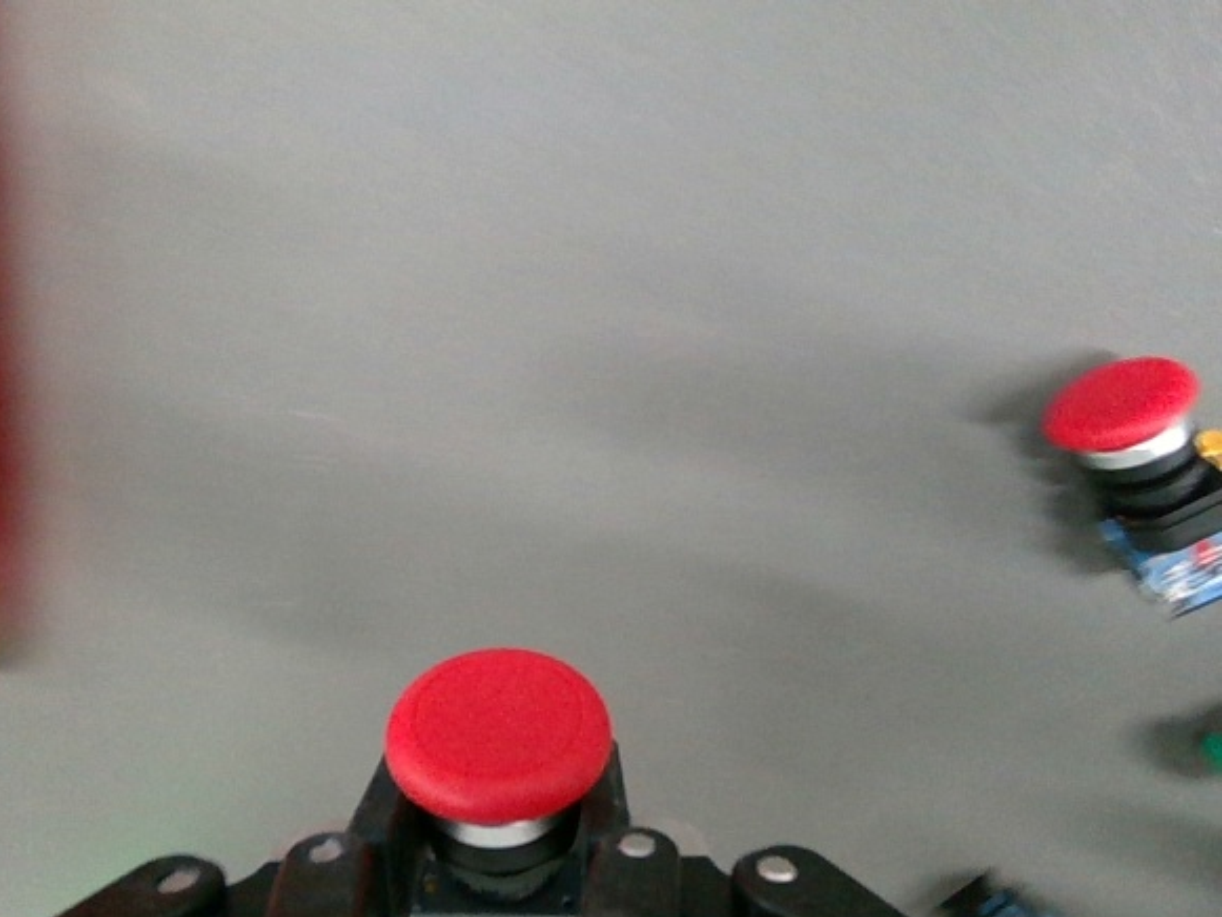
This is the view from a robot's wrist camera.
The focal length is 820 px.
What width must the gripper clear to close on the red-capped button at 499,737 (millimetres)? 38 mm
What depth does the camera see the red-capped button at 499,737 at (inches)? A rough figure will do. 5 in
